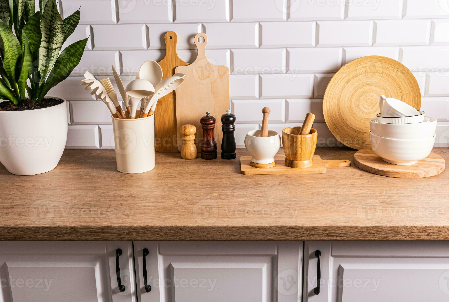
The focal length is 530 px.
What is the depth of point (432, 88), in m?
1.687
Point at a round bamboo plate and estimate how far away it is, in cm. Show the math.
Location: (365, 96)
Endpoints: (329, 127), (403, 65)
Apparent size = √((403 − 329)² + (127 − 65)²) = 97 px
Real size ≈ 30.9 cm
Distance = focal length × real size ÷ apparent size = 530 × 30.9 ÷ 97 = 168.8 cm
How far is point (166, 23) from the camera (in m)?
1.654
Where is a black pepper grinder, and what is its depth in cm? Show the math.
Location: (228, 136)
Endpoints: (228, 109), (228, 159)
Apparent size = 159 − 109 = 50 px
Real size ≈ 15.6 cm
Distance = focal length × real size ÷ apparent size = 530 × 15.6 ÷ 50 = 165.4 cm
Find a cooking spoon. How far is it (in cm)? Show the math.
Location: (162, 92)
Endpoints: (140, 116), (180, 73)
Apparent size = √((180 − 140)² + (116 − 73)²) = 59 px
Real size ≈ 17.3 cm
Distance = focal length × real size ÷ apparent size = 530 × 17.3 ÷ 59 = 155.4 cm
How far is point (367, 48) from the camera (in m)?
1.660
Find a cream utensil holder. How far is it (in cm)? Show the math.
Location: (134, 144)
Endpoints: (133, 119), (135, 173)
Apparent size = √((135 − 133)² + (173 − 119)²) = 54 px
Real size ≈ 15.6 cm
Distance = focal length × real size ÷ apparent size = 530 × 15.6 ÷ 54 = 153.1 cm
